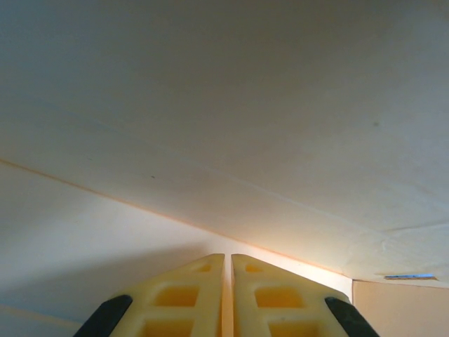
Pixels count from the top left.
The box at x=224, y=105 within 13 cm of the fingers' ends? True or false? True.
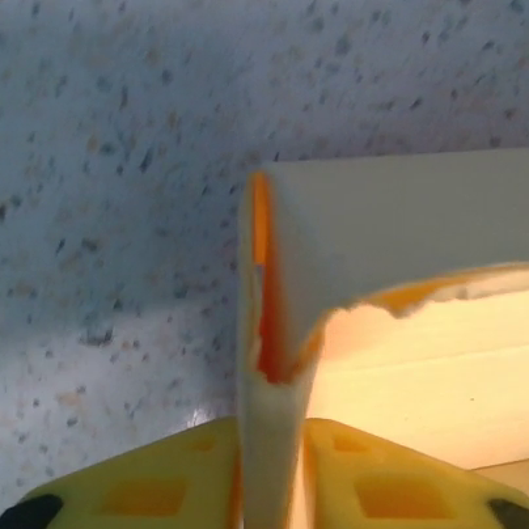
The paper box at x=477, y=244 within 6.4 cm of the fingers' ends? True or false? True.
